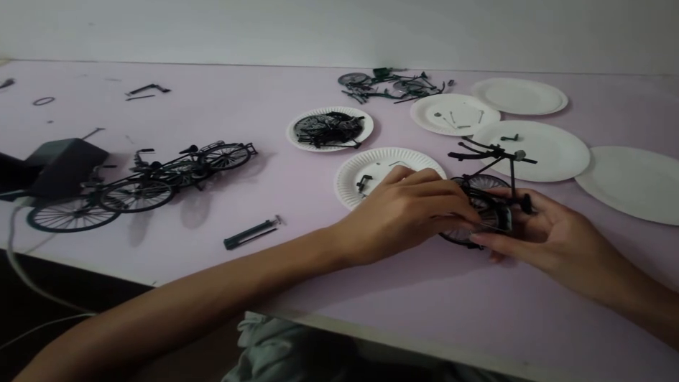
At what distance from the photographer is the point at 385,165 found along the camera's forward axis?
32.9 cm

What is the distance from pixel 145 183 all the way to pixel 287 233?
21.9cm

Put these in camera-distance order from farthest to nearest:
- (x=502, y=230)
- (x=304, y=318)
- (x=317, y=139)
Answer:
(x=317, y=139)
(x=304, y=318)
(x=502, y=230)

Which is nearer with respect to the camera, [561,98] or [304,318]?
[304,318]

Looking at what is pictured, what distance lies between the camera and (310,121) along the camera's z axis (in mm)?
404

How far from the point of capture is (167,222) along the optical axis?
34.8 centimetres

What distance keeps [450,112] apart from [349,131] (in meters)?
0.193

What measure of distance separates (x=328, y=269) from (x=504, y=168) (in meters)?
0.282

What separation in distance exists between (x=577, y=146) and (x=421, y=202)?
12.52 inches

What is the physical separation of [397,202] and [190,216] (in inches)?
11.79

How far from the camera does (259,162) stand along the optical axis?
388 mm

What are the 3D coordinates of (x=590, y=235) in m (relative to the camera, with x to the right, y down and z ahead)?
(0.206, 0.049, 0.165)

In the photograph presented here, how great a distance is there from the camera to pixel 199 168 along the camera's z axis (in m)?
0.346

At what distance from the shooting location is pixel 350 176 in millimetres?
319

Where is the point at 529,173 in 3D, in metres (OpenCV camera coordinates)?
(0.256, -0.030, 0.273)

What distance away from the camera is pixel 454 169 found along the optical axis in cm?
30.2

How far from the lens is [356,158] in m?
0.333

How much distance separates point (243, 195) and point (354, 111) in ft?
0.868

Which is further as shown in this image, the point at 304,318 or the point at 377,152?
the point at 377,152

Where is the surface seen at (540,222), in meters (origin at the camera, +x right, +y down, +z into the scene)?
(0.192, 0.040, 0.197)

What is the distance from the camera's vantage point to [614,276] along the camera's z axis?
147 millimetres

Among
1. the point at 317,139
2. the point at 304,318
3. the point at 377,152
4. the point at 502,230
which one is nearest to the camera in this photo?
the point at 502,230
